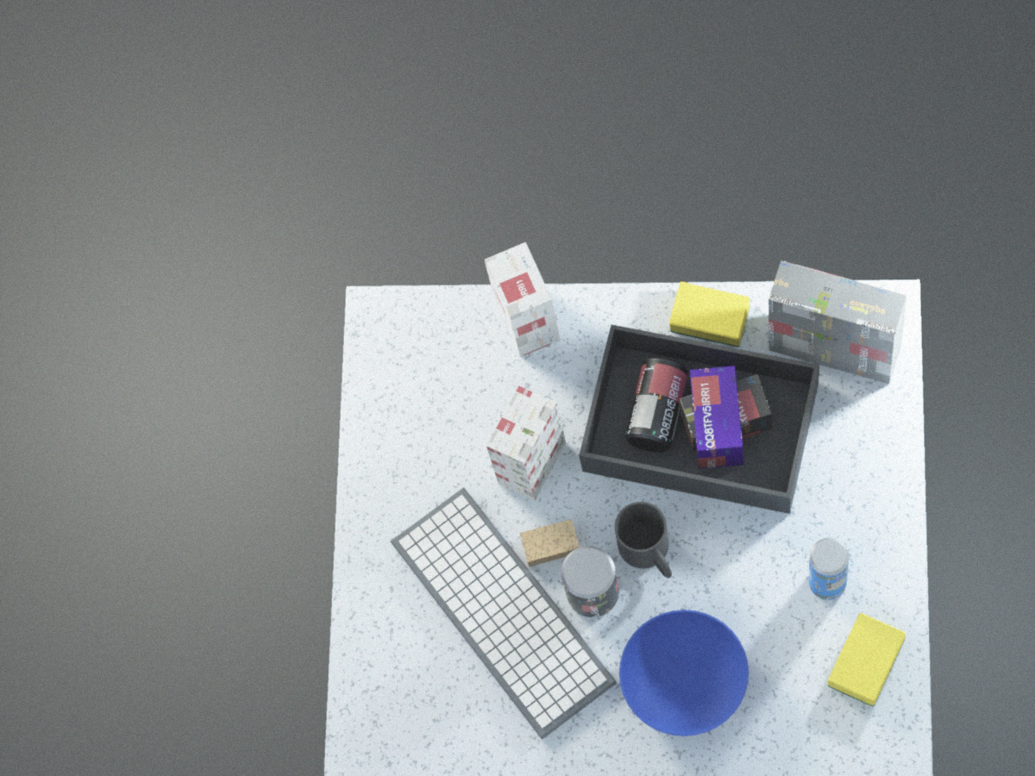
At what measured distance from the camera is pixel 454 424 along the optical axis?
13.309ft

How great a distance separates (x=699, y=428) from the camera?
3.931 m

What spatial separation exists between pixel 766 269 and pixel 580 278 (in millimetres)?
329

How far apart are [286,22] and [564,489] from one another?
1.551m

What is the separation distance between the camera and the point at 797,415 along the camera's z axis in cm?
401.3

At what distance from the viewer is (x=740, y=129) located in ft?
16.659

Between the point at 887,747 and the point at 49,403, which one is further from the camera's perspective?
the point at 49,403

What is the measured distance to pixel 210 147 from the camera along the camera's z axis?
16.924 ft

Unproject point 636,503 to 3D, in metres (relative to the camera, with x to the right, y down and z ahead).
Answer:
(0.164, 0.160, 3.904)

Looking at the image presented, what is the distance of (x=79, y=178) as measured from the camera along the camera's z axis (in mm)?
5161

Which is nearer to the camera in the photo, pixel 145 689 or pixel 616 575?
pixel 616 575

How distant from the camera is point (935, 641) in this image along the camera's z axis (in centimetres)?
473.5

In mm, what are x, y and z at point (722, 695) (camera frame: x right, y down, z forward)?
(281, 422, 3880)

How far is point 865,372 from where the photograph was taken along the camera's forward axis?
157.74 inches

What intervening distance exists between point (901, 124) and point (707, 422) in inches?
51.35

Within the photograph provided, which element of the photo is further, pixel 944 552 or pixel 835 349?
pixel 944 552

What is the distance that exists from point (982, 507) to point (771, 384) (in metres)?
0.908
